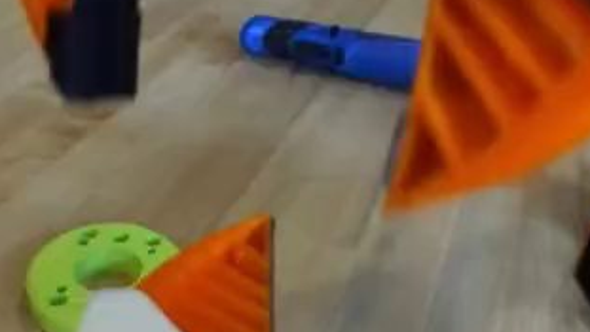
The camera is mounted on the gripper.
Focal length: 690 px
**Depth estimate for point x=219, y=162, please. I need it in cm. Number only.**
52.9

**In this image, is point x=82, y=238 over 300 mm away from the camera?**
Yes

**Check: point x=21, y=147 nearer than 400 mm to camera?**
No

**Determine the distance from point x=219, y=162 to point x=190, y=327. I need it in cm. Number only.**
40.8

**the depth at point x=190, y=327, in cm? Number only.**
12.4

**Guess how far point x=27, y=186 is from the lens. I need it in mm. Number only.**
476

